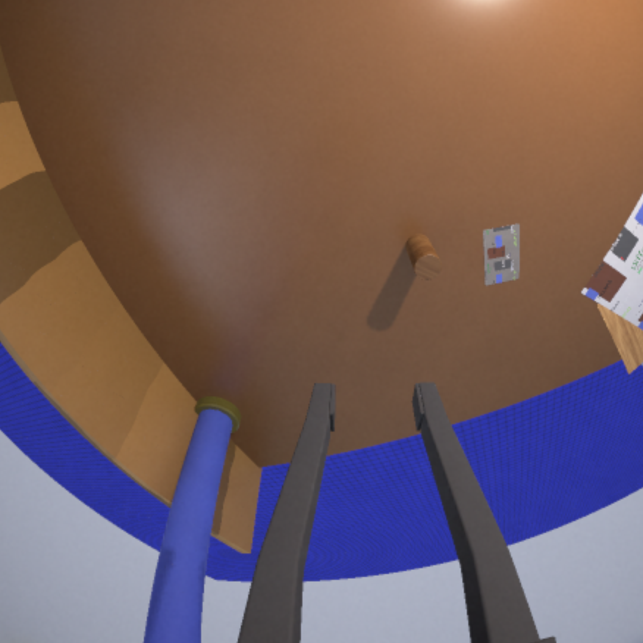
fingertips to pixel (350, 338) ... 381 millimeters
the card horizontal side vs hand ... right
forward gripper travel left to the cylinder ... 251 millimeters
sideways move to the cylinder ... right 68 millimeters
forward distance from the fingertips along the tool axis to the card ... 317 millimeters
